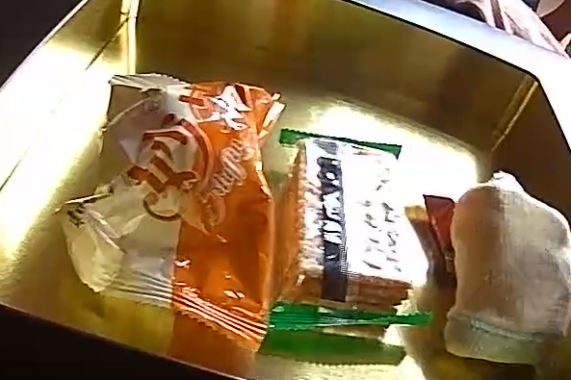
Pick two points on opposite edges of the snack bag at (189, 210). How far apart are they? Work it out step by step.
Physical size ≈ 7.4 cm
Endpoints: (70, 202), (272, 217)
Size in the image = √((272 - 70)² + (217 - 202)²) = 203 px
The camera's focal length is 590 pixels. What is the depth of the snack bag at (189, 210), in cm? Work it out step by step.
Distance = focal length · physical size / size in the image = 590 · 7.4 / 203 = 21.5 cm
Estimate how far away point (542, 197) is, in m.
0.31
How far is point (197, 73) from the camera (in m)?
0.35
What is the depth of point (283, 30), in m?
0.36
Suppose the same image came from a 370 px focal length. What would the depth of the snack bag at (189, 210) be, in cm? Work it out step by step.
Distance = focal length · physical size / size in the image = 370 · 7.4 / 203 = 13.5 cm
